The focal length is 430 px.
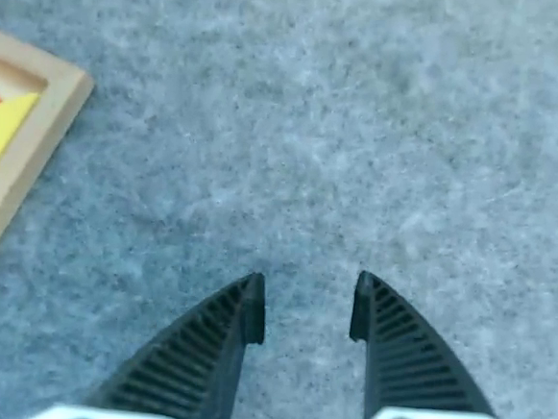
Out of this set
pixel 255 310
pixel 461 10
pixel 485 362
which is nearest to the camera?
pixel 255 310

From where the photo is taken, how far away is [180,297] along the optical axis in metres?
0.143

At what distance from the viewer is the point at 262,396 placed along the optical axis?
0.445 feet

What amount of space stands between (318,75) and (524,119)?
76mm

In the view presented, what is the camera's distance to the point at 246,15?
0.164 m

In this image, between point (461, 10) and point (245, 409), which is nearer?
point (245, 409)

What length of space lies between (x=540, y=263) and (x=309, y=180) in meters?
0.081

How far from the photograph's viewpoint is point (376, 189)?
0.489 feet

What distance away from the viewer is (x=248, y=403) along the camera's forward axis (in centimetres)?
13.5

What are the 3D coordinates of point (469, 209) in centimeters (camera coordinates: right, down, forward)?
(6.5, 0.0, 14.7)

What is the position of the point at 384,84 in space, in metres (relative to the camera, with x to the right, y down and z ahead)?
(0.039, -0.046, 0.157)

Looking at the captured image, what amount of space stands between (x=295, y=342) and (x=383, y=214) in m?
0.052

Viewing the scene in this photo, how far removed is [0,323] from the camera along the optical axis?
143 millimetres

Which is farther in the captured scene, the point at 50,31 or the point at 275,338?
the point at 50,31

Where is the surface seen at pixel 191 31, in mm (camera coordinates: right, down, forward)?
(-33, -67, 163)

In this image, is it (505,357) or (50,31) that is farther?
(50,31)

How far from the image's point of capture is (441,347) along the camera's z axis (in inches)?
3.68

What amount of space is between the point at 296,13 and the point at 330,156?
58 mm

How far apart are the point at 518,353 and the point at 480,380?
0.015 metres

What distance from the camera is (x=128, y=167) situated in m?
0.153

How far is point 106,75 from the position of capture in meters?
0.161

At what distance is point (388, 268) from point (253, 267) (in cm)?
4.5

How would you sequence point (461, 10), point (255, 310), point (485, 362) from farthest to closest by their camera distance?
1. point (461, 10)
2. point (485, 362)
3. point (255, 310)
